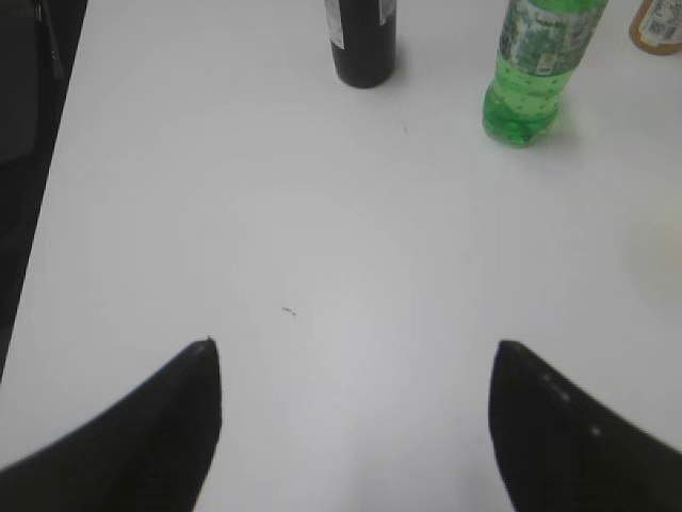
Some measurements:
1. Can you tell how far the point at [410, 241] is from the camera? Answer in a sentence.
I'd say 40.4 centimeters.
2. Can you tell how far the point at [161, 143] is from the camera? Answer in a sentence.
I'd say 46.2 centimeters.
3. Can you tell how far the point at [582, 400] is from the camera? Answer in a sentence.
I'd say 9.1 centimeters.
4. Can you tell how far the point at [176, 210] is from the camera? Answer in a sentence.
I'd say 43.1 centimeters.
